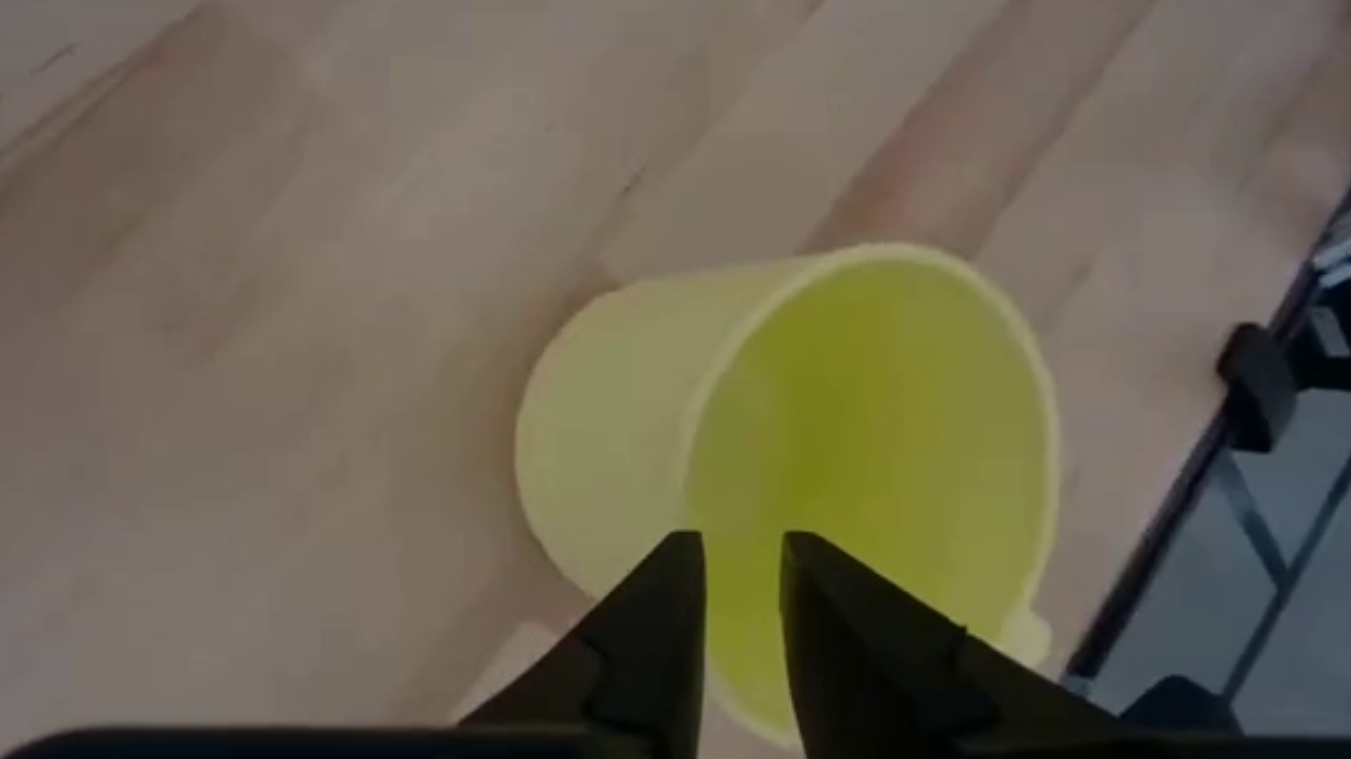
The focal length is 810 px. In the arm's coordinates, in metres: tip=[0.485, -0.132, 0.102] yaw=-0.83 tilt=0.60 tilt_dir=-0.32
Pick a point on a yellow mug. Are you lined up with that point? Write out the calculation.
Yellow mug: pixel (810, 393)
Where the gripper would land if lowered vertically: (581, 511)
Gap right in the picture: about 0.065 m
Gap up in the picture: about 0.021 m
Picture right, in the arm's axes = (cos(yaw), sin(yaw)) = (cos(-0.83), sin(-0.83)) = (0.675, -0.738)
Picture up, in the arm's axes = (-sin(yaw), cos(yaw)) = (0.738, 0.675)
Move = gap right * picture right + gap up * picture up = 0.065 * (0.675, -0.738) + 0.021 * (0.738, 0.675) = (0.059, -0.034) m
Goal = tip + move = (0.485, -0.132) + (0.059, -0.034) = (0.544, -0.166) m
Distance to move = sqrt(0.059^2 + (-0.034)^2) = 0.068 m
Lined up (within 0.02 m)? 0.068 >= 0.02, so no
